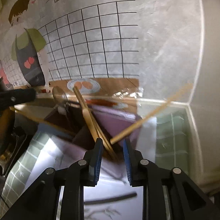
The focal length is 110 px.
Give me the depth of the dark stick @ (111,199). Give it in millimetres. 162 mm
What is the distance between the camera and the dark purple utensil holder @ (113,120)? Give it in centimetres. 19.4 cm
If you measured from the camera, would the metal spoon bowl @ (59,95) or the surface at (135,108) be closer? the metal spoon bowl @ (59,95)
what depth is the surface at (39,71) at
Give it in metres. 0.325 m
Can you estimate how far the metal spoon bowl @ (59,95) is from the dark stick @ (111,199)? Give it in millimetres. 239 mm
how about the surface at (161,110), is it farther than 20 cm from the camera nope
